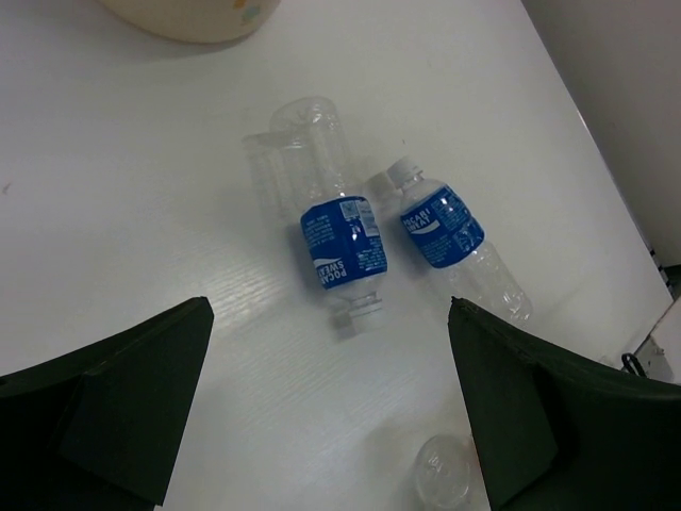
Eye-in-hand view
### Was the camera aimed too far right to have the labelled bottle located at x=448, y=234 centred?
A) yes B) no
B

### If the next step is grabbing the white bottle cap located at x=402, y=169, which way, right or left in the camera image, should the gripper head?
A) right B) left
A

